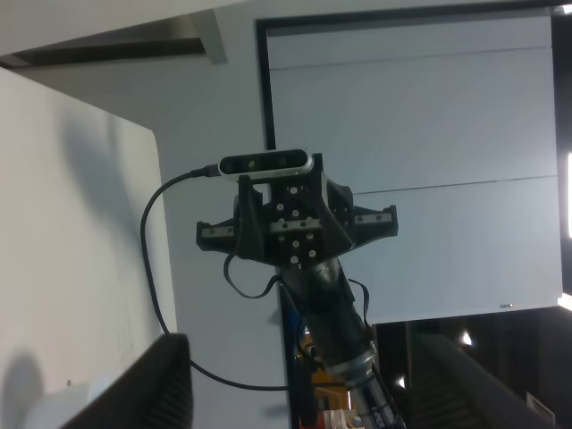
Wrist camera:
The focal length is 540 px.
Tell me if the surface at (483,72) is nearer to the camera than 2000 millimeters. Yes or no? yes
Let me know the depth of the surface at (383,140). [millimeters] 1227 millimeters
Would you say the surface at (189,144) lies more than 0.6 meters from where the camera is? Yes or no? yes
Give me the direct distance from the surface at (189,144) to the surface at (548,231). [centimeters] 86.4 centimeters
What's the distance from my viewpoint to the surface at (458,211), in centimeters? 126.3 centimeters
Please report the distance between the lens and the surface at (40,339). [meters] 0.336 meters
